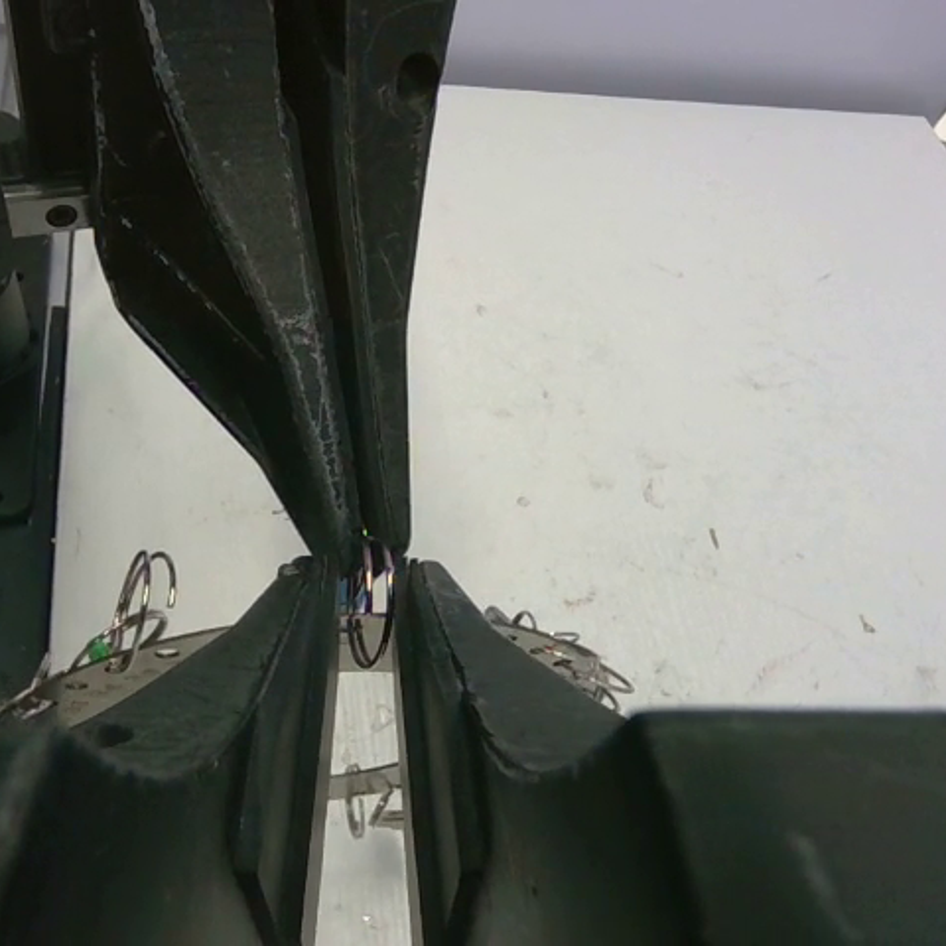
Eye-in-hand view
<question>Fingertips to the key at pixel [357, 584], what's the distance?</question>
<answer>Distance is 0.2 cm.</answer>
